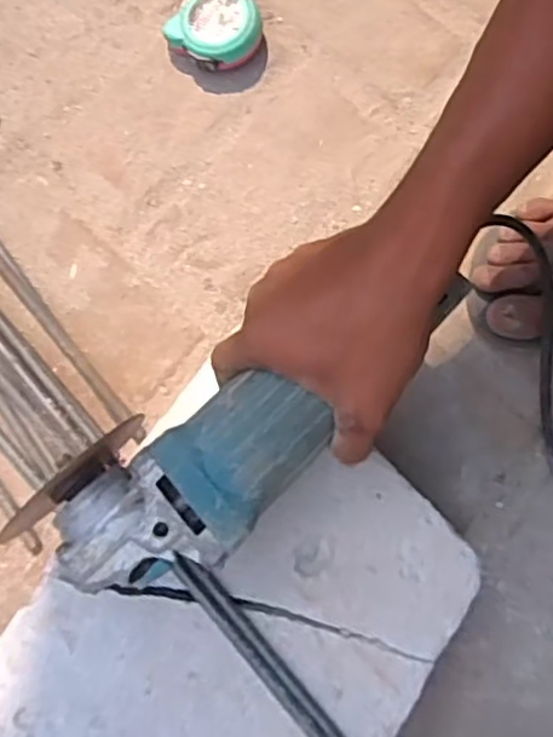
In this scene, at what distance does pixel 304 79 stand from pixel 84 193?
0.20 m

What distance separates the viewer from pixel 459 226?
1.072 feet

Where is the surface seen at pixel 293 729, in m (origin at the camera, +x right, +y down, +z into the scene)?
(0.009, 0.172, 0.445)

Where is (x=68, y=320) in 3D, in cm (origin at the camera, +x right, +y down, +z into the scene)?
(-14.9, -4.1, 52.8)

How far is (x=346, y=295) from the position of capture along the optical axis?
1.136 feet

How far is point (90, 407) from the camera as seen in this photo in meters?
0.52

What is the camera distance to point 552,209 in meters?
0.50

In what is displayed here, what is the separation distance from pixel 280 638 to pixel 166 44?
416 mm

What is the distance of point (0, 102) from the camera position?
21.33 inches

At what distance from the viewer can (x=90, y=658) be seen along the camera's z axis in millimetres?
443

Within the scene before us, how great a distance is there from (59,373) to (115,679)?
187 millimetres

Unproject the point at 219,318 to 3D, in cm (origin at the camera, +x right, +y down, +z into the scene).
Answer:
(-4.1, -4.2, 52.9)

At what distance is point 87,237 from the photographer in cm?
53.3

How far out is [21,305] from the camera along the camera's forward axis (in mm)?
528

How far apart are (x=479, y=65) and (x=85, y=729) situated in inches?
15.44

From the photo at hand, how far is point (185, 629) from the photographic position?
44.6 cm

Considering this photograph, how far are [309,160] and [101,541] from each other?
11.90 inches
